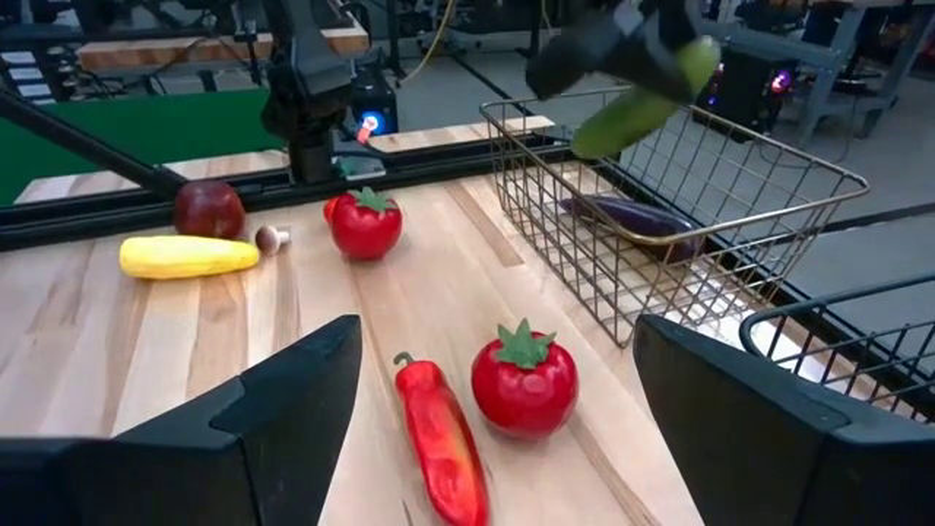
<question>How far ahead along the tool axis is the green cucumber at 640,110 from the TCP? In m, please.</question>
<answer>approximately 0.284 metres</answer>
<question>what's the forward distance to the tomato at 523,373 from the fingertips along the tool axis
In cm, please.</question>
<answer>approximately 14.9 centimetres</answer>
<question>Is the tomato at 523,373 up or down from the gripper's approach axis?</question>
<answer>down</answer>
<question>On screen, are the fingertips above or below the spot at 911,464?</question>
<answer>above</answer>
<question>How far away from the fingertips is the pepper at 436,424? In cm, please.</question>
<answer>approximately 19.9 centimetres</answer>
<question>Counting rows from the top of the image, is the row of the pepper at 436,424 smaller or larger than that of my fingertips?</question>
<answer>larger</answer>
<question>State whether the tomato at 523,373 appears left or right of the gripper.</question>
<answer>right</answer>
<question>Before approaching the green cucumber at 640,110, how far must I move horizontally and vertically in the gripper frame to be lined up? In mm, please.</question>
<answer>124 millimetres to the right / 35 millimetres up</answer>
